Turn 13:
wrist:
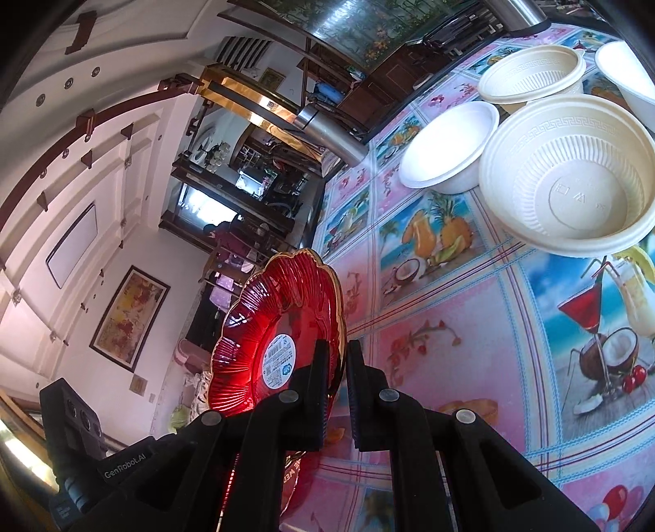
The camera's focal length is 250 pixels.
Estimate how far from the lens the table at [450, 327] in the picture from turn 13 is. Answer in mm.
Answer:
159
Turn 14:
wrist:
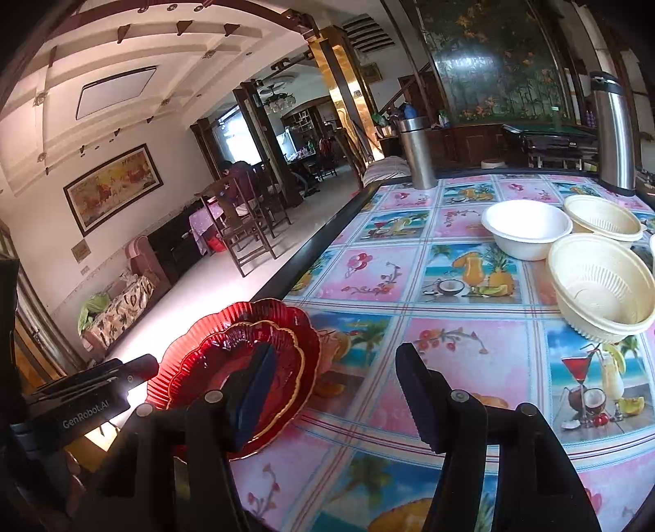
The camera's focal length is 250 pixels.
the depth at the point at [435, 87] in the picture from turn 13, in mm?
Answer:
379
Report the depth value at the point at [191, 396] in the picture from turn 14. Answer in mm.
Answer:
221
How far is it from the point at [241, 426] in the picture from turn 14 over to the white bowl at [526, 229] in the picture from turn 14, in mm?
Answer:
387
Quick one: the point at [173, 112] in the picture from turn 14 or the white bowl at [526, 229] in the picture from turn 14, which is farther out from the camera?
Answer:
point at [173, 112] in the picture from turn 14
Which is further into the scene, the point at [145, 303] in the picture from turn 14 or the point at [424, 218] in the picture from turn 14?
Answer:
point at [145, 303] in the picture from turn 14
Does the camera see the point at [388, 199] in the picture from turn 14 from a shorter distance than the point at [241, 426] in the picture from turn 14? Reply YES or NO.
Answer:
NO
